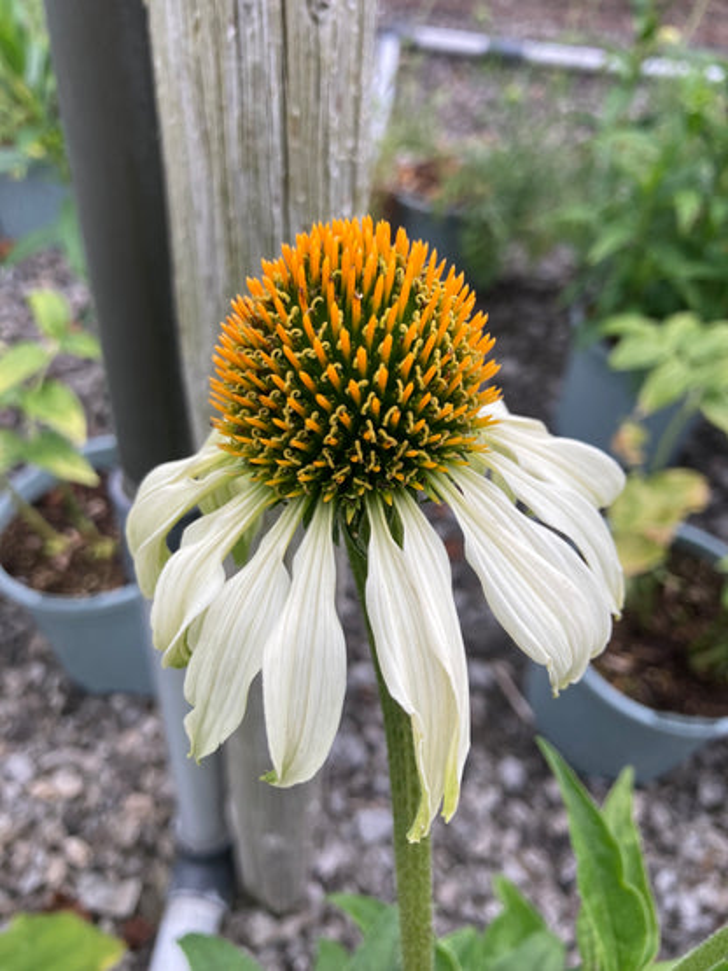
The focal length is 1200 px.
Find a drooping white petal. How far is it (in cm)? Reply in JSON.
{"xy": [419, 653], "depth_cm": 16.3}
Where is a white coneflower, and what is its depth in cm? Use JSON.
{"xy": [364, 471], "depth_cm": 17.3}
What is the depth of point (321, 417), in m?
0.176
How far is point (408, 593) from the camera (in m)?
0.166
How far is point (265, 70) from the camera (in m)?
0.183
